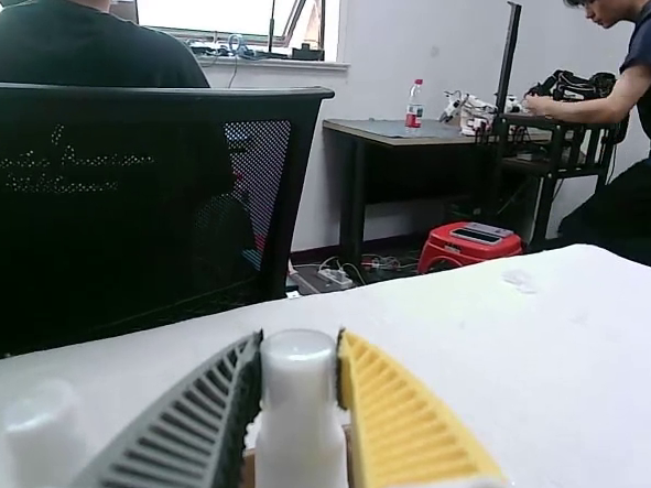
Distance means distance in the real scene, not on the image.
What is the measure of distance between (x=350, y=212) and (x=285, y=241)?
1.704 metres

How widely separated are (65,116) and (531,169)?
1.775m

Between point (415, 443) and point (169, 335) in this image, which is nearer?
point (415, 443)

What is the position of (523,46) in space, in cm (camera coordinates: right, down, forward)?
(104.2, -103.8, 263.4)

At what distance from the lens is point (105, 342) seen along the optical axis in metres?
0.426

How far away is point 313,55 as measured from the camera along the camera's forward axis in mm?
2249

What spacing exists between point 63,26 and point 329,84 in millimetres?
1725

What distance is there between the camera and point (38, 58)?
642 mm

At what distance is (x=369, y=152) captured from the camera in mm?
2311

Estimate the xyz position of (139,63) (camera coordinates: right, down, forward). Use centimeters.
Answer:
(-26.8, -26.0, 71.1)

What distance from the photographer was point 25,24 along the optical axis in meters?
0.642

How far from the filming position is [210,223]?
601mm

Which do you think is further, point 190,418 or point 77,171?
point 77,171

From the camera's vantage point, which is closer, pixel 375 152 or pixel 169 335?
pixel 169 335

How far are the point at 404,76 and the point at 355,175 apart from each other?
1.905ft

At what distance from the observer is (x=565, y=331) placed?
1.510ft

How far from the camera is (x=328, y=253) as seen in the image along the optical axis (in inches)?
100.25

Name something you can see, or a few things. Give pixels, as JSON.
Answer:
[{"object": "black mesh chair", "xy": [130, 193]}]
